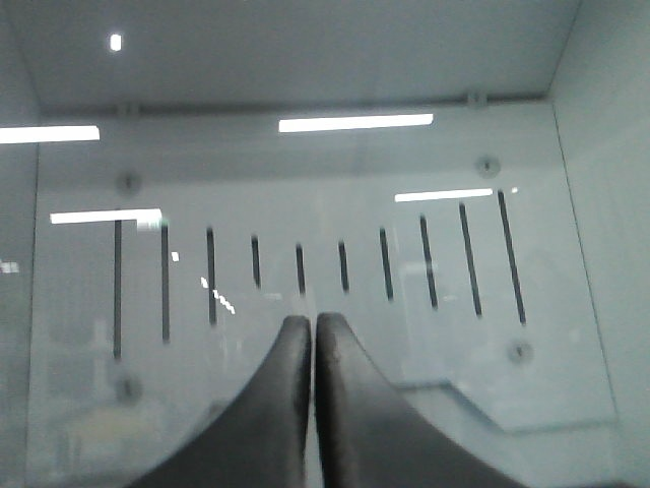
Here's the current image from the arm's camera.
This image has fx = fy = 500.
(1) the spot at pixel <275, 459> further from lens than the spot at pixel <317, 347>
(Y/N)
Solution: N.
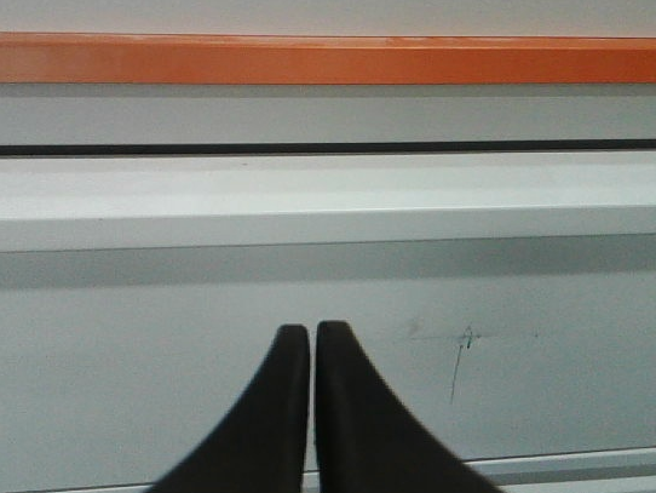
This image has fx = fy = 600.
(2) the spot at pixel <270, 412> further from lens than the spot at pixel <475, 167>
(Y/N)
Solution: N.
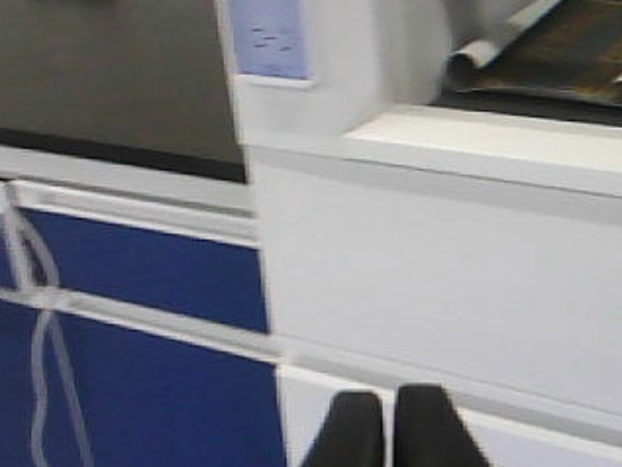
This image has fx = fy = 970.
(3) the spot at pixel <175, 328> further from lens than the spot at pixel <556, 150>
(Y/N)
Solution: Y.
